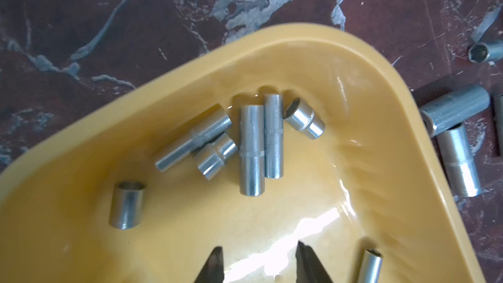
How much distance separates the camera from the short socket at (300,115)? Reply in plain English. Somewhere near 13 centimetres.
